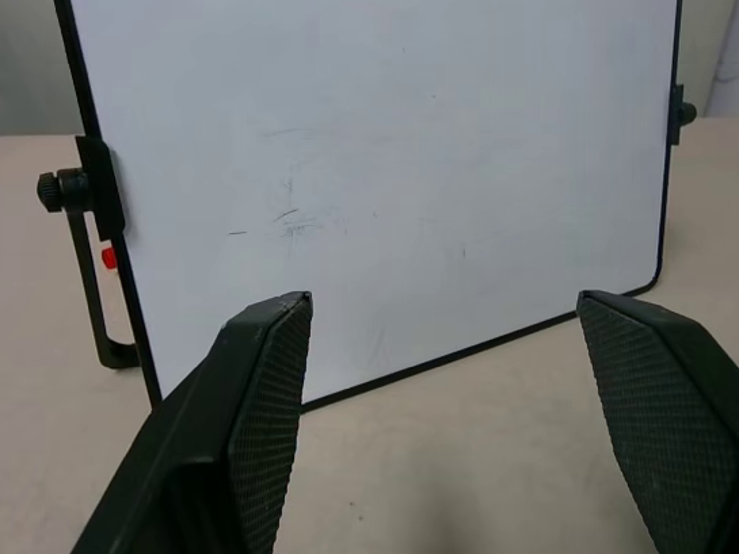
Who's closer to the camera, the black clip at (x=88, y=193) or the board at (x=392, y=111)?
The black clip
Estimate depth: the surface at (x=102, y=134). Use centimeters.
17.0 centimeters
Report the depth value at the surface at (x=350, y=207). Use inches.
8.3 inches
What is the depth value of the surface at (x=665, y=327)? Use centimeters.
7.6 centimeters
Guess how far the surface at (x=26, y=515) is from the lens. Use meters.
0.190 meters
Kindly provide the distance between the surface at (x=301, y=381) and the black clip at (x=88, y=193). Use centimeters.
11.4 centimeters
